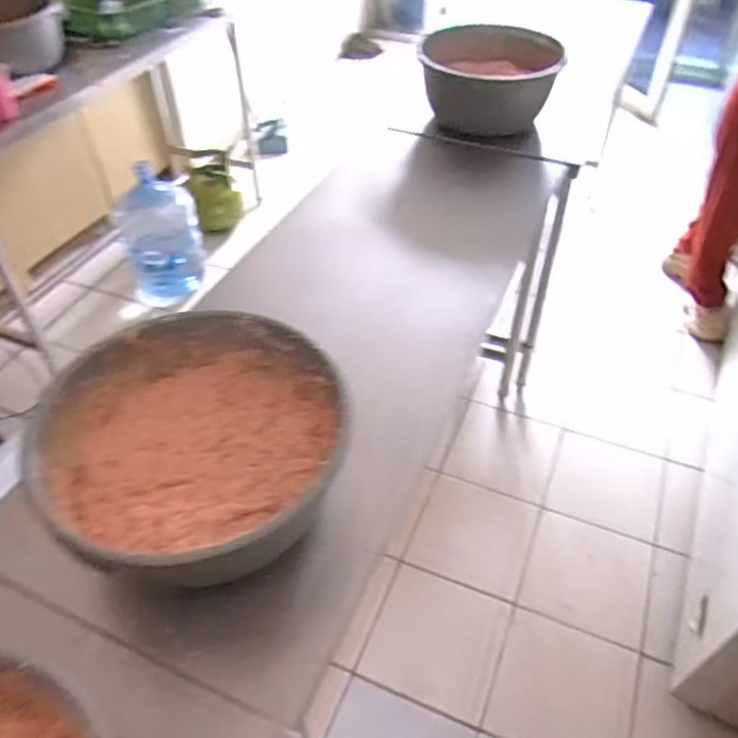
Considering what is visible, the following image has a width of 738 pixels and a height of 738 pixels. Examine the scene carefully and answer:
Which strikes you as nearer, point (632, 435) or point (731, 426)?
point (731, 426)

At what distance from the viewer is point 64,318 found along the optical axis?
2437 mm

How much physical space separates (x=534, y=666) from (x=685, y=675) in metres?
0.316

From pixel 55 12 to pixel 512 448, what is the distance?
6.149 ft

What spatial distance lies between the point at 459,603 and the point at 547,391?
122.7 centimetres

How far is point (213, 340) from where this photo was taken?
0.910 metres

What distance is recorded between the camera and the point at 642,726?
54.08 inches

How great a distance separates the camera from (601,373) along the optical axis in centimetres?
244.5

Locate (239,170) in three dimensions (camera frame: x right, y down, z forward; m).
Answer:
(-0.540, -0.831, 2.690)

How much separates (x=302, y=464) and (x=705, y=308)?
5.584 ft

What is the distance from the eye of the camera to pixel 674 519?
69.24 inches

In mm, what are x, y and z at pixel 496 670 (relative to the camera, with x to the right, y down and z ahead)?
(294, 696, 1490)

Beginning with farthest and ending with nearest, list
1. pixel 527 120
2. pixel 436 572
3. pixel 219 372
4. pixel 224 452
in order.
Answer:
pixel 436 572
pixel 527 120
pixel 219 372
pixel 224 452

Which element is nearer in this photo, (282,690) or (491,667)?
(282,690)

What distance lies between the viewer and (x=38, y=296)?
238.2cm

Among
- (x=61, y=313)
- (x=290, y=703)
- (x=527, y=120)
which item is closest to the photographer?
(x=290, y=703)

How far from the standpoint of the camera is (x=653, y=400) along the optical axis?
216.6 cm

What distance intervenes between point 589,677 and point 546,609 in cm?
19.1

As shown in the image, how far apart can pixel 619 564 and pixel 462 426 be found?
1.887ft

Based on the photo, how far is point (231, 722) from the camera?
2.228 ft

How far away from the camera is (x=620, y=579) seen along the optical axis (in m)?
1.627

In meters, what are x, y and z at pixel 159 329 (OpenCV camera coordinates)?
(-0.285, -0.054, 0.877)

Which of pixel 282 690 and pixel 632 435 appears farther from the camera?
pixel 632 435
